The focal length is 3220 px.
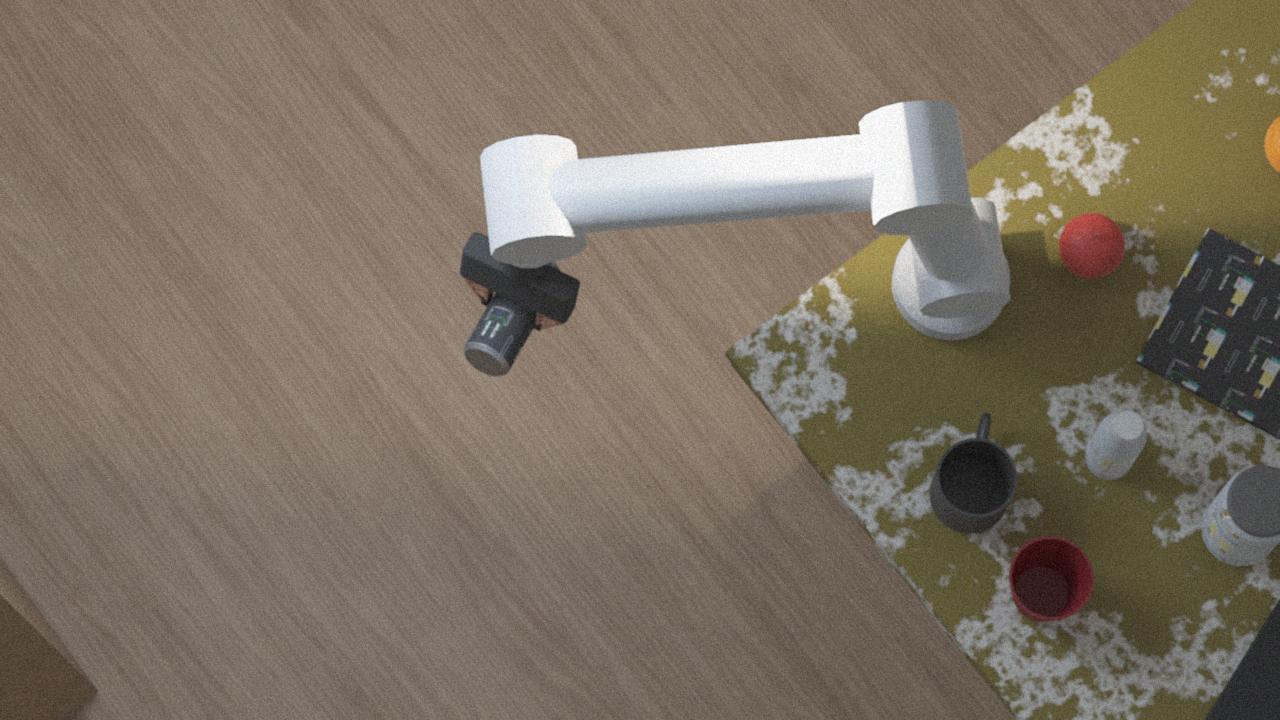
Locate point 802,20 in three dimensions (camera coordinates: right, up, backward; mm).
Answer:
(213, 446, -4231)

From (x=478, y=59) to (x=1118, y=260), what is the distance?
111.9cm

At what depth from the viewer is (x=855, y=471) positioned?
133.59 inches

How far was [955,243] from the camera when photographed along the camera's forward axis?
3173 millimetres

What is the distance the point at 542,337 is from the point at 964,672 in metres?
0.682

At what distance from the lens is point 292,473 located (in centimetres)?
407.3

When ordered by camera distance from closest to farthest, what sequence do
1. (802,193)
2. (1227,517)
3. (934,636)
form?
(802,193) → (1227,517) → (934,636)

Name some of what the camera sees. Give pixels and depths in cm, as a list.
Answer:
- bottle (1116, 445): 328.3 cm
- mug (973, 483): 338.6 cm

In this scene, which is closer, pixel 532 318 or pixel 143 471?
pixel 532 318

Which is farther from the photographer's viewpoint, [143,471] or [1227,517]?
[143,471]

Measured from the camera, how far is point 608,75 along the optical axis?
4211 millimetres

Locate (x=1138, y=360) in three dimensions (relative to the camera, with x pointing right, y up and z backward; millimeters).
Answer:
(528, -1, -3415)

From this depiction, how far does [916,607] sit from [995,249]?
0.826 meters

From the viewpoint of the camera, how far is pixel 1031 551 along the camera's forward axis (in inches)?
130.38

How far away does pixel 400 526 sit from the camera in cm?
405.6

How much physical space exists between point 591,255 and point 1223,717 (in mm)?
1177

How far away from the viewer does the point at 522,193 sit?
3.110m

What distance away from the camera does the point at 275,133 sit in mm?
4190
